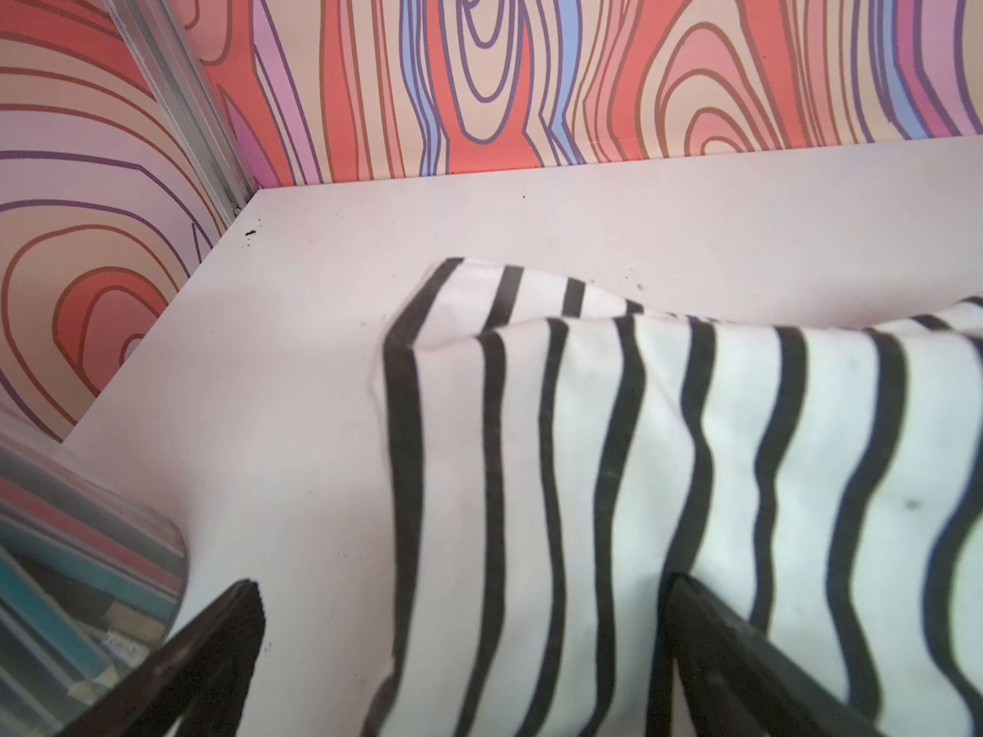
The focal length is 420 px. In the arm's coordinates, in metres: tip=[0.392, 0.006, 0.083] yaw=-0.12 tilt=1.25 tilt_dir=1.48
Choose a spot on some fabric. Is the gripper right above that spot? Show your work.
Fabric: pixel (837, 446)
Spot straight below the gripper: (480, 678)
Error right in the image: about 0.084 m
Error up in the image: about 0.021 m
Image right, in the arm's axes = (cos(yaw), sin(yaw)) = (cos(-0.12), sin(-0.12)) = (0.993, -0.120)
Image up, in the arm's axes = (-sin(yaw), cos(yaw)) = (0.120, 0.993)
Move = error right * image right + error up * image up = 0.084 * (0.993, -0.120) + 0.021 * (0.120, 0.993) = (0.086, 0.011) m
New position = tip + move = (0.392, 0.006) + (0.086, 0.011) = (0.478, 0.017) m
Length of the move = sqrt(0.086^2 + 0.011^2) = 0.087 m
Lined up (within 0.02 m)? 0.087 >= 0.02, so no
